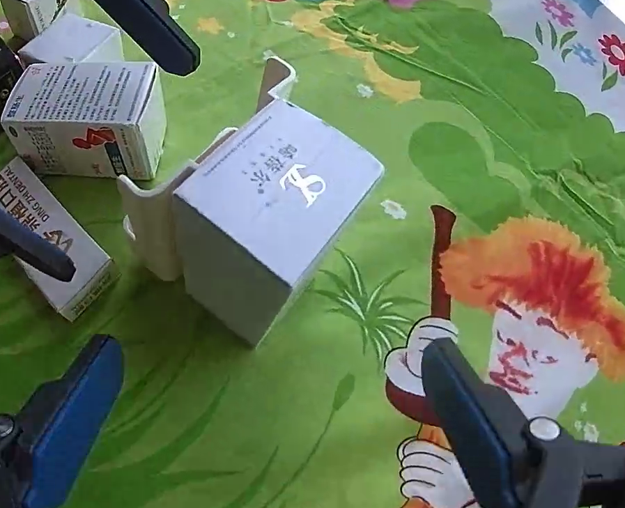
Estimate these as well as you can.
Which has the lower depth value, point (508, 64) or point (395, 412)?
Point (395, 412) is closer to the camera.

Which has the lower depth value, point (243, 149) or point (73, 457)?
Point (73, 457) is closer to the camera.

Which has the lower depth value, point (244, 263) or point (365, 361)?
Point (244, 263) is closer to the camera.

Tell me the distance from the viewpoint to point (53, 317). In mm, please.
Approximately 153 millimeters.

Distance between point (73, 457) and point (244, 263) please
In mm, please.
The distance is about 60 millimeters.

